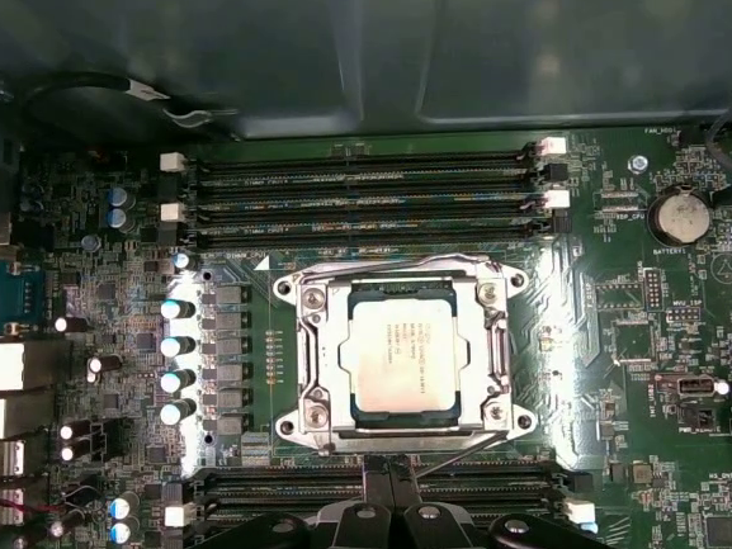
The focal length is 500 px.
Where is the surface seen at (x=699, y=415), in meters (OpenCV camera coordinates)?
(0.131, 0.055, 0.196)

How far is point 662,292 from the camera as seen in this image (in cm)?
20.2

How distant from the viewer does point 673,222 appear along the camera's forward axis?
0.651 ft

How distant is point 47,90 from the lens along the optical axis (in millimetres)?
153

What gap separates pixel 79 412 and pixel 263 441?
0.253ft

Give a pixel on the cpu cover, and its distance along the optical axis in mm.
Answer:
[312, 350], 198 mm

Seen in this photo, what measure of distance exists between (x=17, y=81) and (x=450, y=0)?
0.442 feet

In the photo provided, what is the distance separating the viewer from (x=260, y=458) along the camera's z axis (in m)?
0.199

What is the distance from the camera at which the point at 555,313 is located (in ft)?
0.663

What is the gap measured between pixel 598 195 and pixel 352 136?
0.105 m

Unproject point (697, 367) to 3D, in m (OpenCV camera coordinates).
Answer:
(0.132, 0.037, 0.199)

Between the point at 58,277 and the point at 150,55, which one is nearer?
the point at 150,55

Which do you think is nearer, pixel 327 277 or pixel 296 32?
pixel 296 32

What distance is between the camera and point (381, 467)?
0.151 metres

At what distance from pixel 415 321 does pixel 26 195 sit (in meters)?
0.171

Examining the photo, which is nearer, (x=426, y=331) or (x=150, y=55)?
(x=150, y=55)

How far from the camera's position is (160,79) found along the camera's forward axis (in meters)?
0.166

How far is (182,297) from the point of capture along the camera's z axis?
0.675ft
